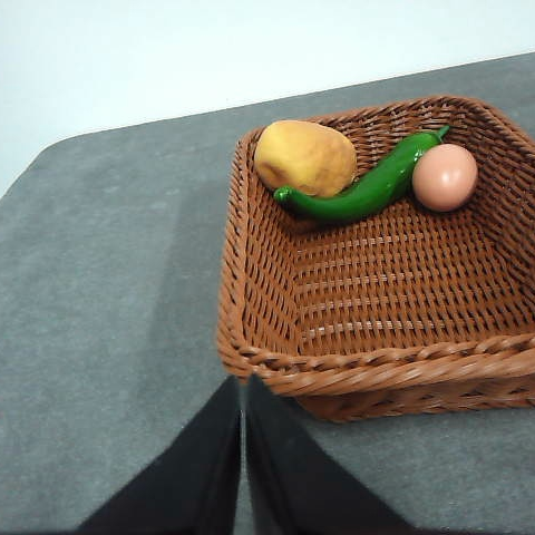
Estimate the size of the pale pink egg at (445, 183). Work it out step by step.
Physical size ~ 5.0 cm
Endpoints: (445, 144), (445, 211)
Size in pixels = 211 - 144 = 67 px
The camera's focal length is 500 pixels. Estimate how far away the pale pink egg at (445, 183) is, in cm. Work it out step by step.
Distance = focal length * physical size / size in pixels = 500 * 5.0 / 67 = 37.3 cm
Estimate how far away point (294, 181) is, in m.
0.347
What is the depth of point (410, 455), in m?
0.228
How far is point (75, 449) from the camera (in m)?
0.261
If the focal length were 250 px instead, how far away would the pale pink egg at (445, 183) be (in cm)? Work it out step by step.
Distance = focal length * physical size / size in pixels = 250 * 5.0 / 67 = 18.7 cm
